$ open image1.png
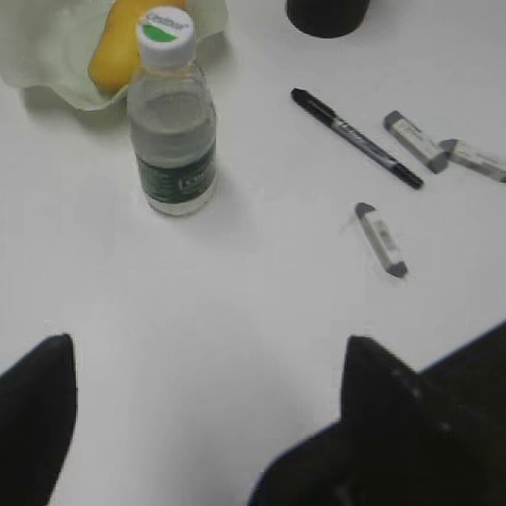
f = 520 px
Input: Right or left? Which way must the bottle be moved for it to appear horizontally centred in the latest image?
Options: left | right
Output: right
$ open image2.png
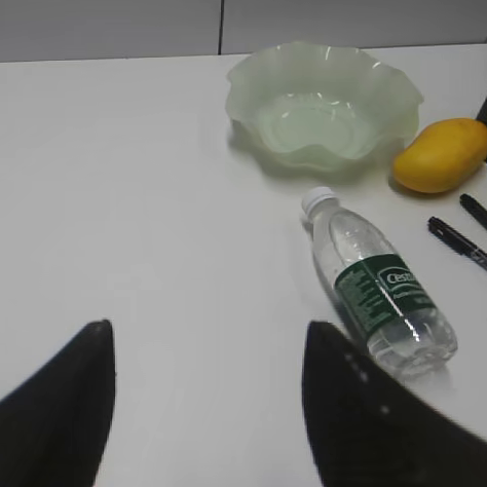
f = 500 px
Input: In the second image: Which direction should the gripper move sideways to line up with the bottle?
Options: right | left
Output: right
